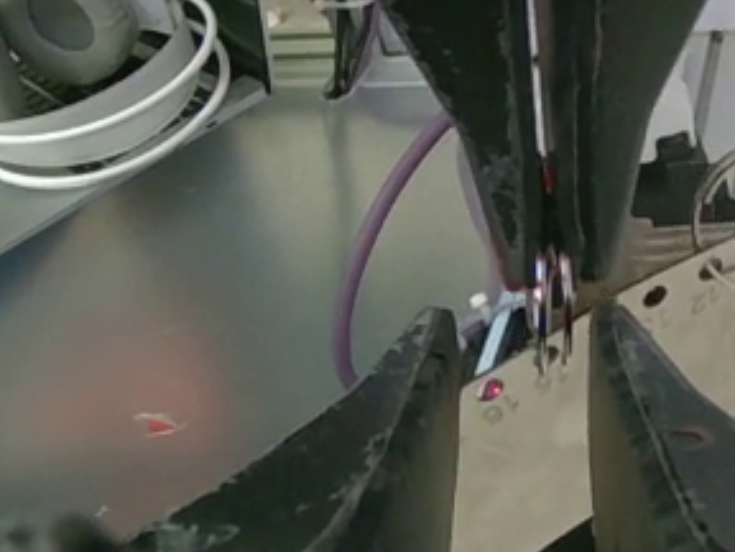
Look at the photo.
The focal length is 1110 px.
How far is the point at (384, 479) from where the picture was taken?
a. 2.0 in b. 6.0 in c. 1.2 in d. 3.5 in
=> d
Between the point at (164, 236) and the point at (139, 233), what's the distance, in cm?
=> 1.8 cm
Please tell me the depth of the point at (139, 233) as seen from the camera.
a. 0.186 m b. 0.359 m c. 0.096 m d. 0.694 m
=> d
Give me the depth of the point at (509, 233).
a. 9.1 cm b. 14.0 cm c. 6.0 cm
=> b
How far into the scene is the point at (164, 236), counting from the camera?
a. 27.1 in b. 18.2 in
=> a
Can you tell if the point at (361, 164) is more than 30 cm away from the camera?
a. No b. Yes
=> b
